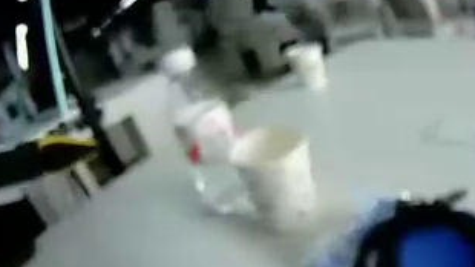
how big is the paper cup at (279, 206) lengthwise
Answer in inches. ~3.7 in
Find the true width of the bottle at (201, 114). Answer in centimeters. ~5.8 cm
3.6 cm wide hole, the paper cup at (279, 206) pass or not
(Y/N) N
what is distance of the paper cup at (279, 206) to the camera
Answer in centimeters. ~27.2 cm
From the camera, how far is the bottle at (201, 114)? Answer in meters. ~0.299 m
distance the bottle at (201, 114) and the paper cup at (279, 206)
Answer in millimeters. ~114 mm
